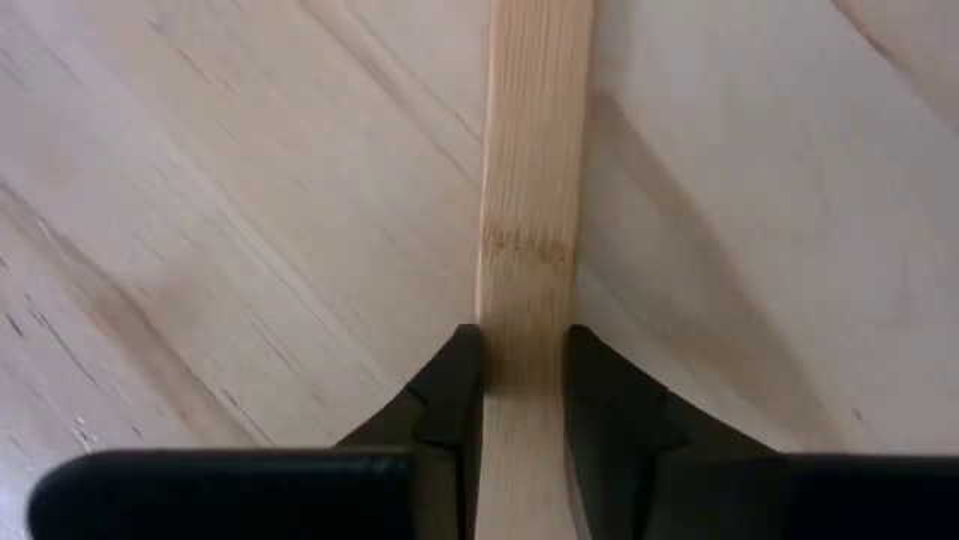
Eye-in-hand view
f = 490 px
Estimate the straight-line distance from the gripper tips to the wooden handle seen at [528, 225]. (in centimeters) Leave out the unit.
3.1
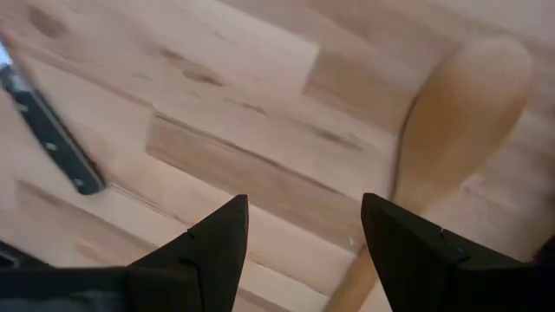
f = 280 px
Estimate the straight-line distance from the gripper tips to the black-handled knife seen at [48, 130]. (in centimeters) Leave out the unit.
24.9
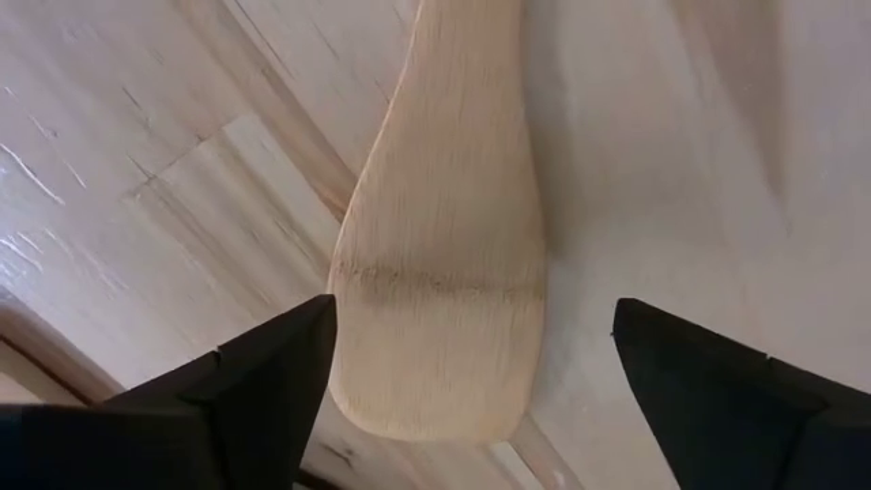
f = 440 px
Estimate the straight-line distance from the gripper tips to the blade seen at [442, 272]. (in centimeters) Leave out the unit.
1.7
